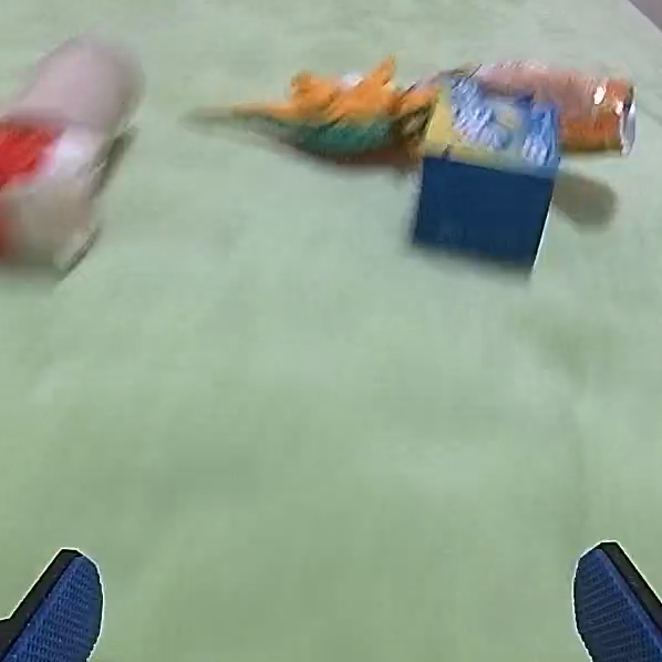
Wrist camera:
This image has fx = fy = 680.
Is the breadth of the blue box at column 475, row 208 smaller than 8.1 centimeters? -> Yep
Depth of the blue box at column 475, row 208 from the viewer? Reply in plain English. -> Seen from the camera, the blue box at column 475, row 208 lies at a depth of 10.2 inches.
